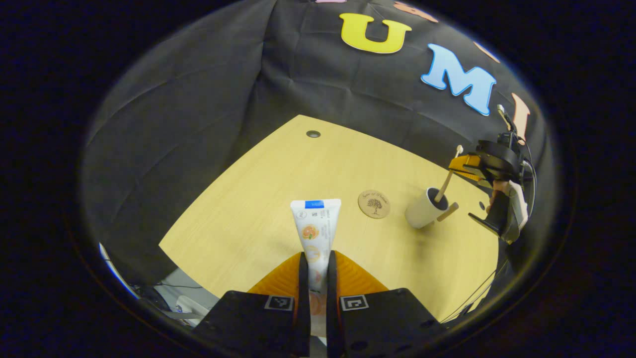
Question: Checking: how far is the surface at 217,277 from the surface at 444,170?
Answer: roughly 103.7 cm

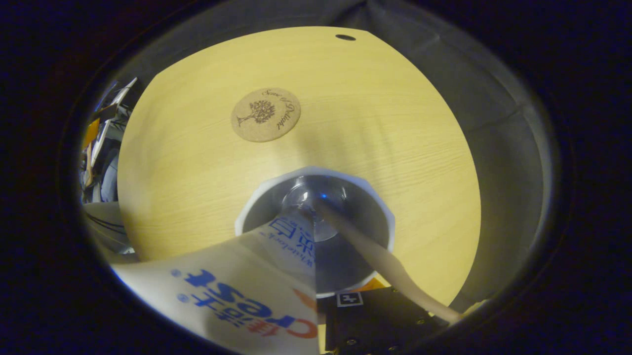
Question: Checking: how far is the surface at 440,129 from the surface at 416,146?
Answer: roughly 9.4 cm

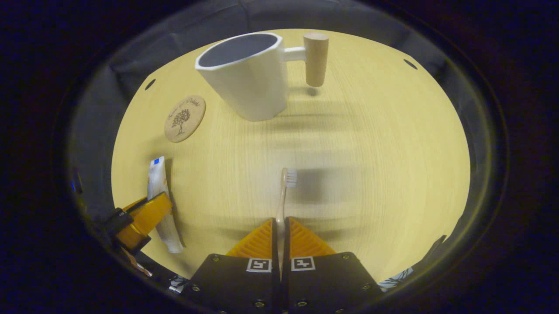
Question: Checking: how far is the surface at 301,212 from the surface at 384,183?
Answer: roughly 11.2 cm

